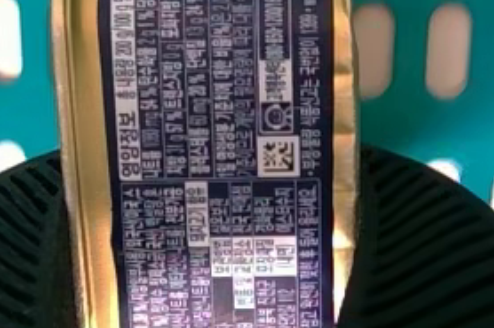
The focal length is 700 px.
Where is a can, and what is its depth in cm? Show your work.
Pixel: (205, 82)
Endpoints: (66, 195), (355, 172)
Span in the image = √((355 - 66)² + (195 - 172)²) = 290 px
True span ≈ 4.8 cm
Depth = focal length · true span / span in the image = 700 · 4.8 / 290 = 11.6 cm
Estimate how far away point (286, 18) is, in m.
0.11
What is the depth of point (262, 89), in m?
0.11
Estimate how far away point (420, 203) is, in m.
0.12
